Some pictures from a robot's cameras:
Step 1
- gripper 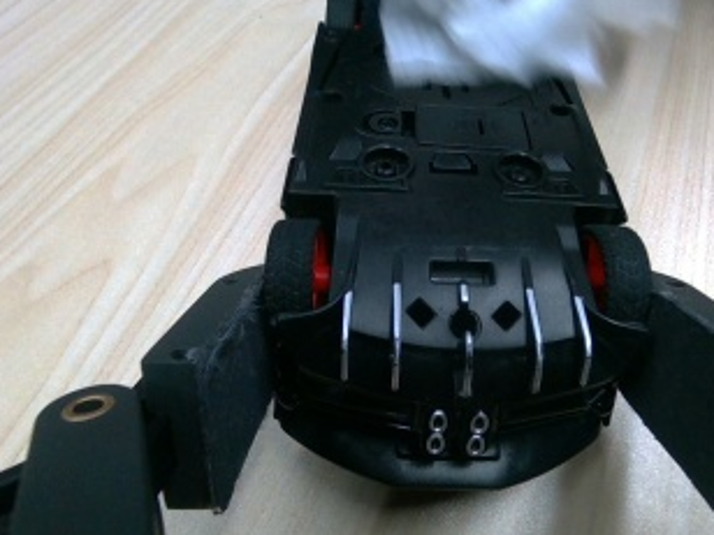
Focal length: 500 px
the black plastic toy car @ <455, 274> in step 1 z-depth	3.0 inches
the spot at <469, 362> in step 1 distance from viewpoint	2.8 inches
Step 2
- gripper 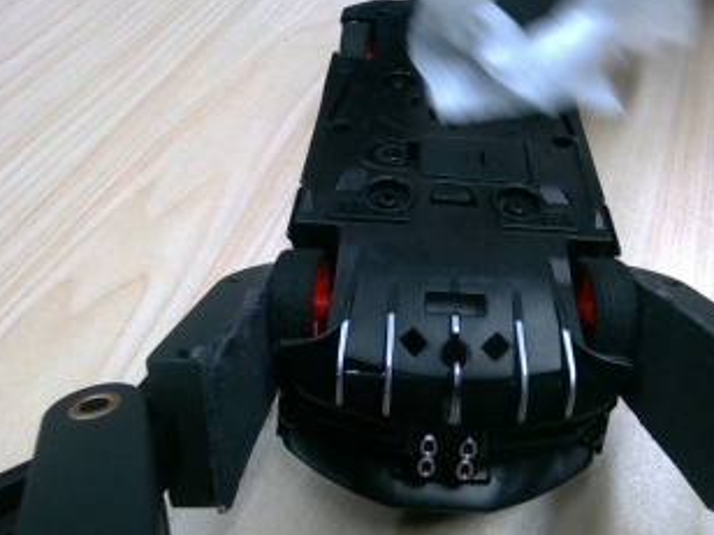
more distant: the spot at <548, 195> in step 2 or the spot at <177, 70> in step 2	The spot at <177, 70> in step 2
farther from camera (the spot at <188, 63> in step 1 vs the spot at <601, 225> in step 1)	The spot at <188, 63> in step 1
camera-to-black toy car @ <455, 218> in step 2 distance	3.5 inches
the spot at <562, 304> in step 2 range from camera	3.1 inches
